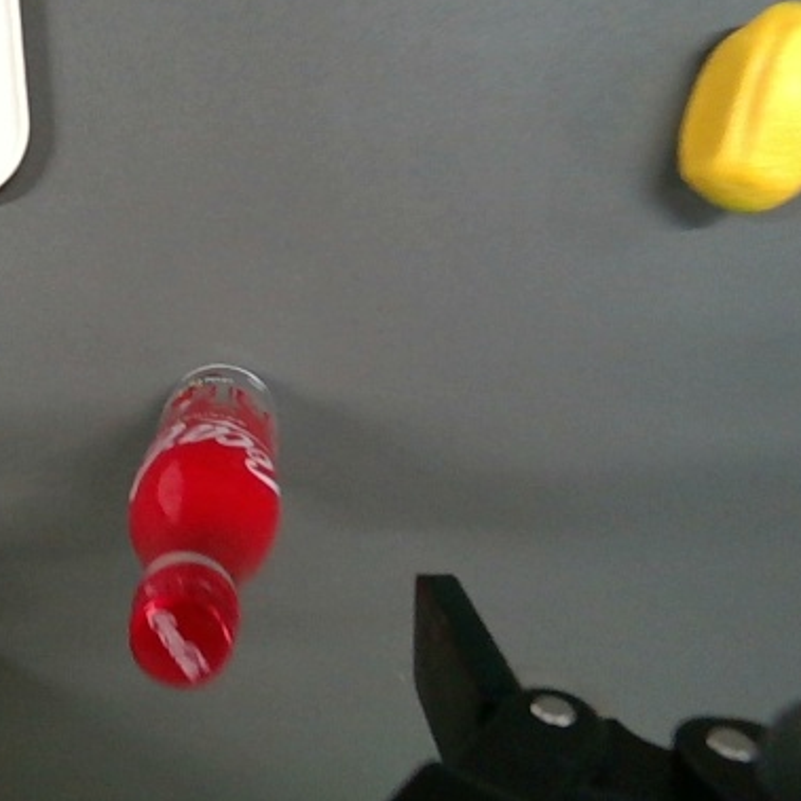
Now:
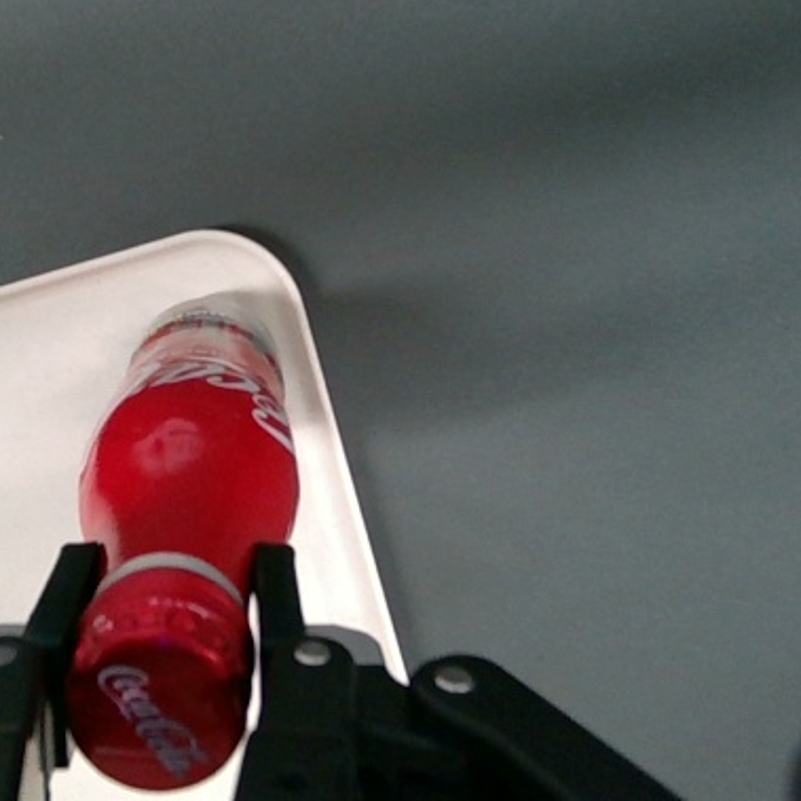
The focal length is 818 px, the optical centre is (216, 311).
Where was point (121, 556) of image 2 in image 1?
moved
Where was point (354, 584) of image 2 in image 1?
out of view
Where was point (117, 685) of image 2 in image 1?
moved
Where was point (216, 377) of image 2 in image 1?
moved
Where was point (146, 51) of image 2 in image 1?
out of view
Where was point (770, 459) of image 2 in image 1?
out of view
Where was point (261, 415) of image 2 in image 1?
moved
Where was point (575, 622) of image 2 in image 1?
out of view
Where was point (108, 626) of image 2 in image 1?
moved
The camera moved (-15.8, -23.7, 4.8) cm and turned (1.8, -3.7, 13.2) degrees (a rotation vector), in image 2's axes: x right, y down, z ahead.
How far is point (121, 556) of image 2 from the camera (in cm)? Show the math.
Match in image 1: it moved, so can't triangulate
Depth by eye: about 15.5 cm
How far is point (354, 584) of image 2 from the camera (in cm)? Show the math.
Match in image 1: out of view, so can't triangulate
Depth by eye: about 30.7 cm
